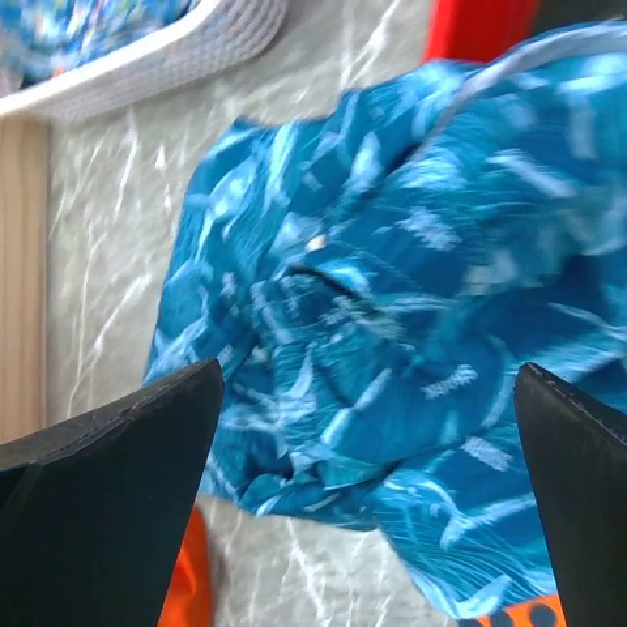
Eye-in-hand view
Measured against the fabric at <564, 205>, the white basket at <222, 33> falls to the left in the image.
the fabric at <564, 205> is the destination; in depth from the camera, the white basket at <222, 33> goes closer
In this shot, the vertical image direction of the white basket at <222, 33> with respect to the fabric at <564, 205> is up.
